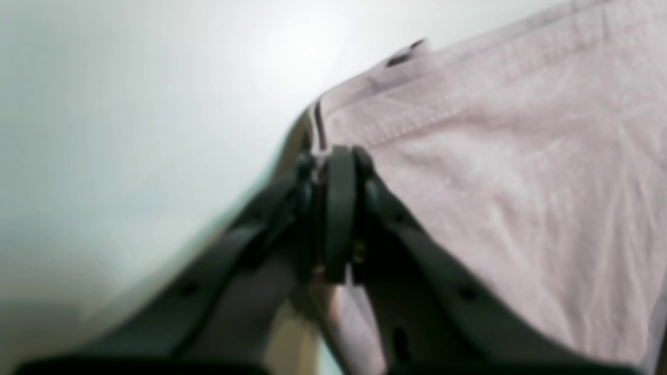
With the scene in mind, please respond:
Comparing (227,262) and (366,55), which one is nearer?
(227,262)

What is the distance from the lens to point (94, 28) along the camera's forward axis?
0.340ft

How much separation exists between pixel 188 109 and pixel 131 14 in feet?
0.12

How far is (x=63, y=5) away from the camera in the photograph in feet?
0.33

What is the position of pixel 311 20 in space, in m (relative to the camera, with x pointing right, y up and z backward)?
(-0.009, 0.067, -0.131)

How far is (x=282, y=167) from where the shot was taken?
0.13 metres

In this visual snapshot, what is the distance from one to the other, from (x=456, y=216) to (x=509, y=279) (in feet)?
0.14

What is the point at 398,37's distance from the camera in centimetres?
14.6

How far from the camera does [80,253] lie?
106 millimetres

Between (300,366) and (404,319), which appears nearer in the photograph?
(404,319)

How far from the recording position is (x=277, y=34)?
127 mm

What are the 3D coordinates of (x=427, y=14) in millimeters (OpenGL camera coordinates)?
(43, 80, -151)

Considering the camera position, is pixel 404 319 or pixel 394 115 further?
pixel 394 115

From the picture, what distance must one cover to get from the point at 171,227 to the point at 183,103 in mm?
44

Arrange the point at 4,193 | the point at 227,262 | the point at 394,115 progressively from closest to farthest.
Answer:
the point at 227,262
the point at 4,193
the point at 394,115

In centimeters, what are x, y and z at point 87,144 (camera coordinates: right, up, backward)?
(-8.0, 1.4, -10.4)

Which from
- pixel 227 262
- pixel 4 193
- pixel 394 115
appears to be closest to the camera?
pixel 227 262

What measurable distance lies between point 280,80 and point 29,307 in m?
0.11

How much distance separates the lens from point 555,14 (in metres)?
0.18

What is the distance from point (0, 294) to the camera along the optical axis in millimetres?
98

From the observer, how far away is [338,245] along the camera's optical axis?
9.7cm

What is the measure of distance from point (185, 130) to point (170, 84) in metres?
0.02

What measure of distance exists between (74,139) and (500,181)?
0.17 meters
